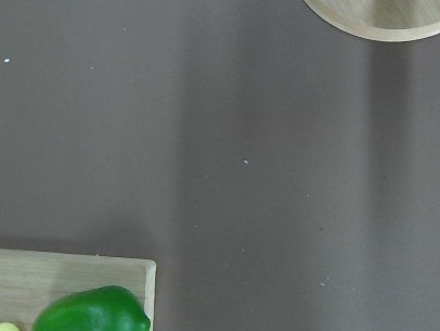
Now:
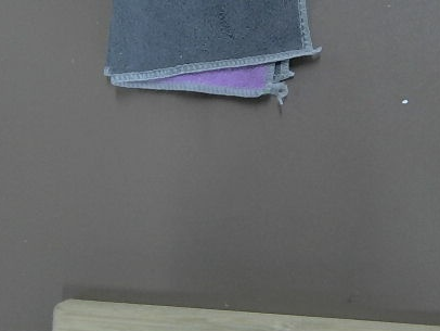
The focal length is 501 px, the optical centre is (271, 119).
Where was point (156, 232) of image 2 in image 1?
out of view
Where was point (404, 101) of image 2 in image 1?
[6, 60]
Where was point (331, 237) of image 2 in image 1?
out of view
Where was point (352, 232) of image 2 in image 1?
out of view
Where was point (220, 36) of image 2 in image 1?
out of view
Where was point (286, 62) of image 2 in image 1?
out of view
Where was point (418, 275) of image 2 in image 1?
[7, 207]
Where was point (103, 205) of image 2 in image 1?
out of view
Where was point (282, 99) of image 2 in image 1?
out of view
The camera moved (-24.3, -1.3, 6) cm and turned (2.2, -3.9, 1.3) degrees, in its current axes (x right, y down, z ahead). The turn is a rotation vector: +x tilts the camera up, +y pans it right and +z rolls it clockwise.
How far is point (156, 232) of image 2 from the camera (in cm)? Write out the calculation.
In image 1: out of view, so can't triangulate
Estimated depth ~ 32.2 cm
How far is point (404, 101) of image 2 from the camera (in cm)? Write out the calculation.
In image 1: (6, 60)
Lens distortion: small
Corrected for the turn = (6, 60) rotated by (-2.2, 3.9, -1.3) degrees = (48, 86)
Disparity in x = 48 - 404 = -356 px
Pixels from centre = 48 - 271 = -223 px
Depth = (focal length * move right - pixels from centre * move ahead) / disparity = (501 * (-24.3) - (-223) * 6) / (-356) = (-12174.3 - (-1338)) / (-356) = -10836.3 / (-356) = 30.4 cm
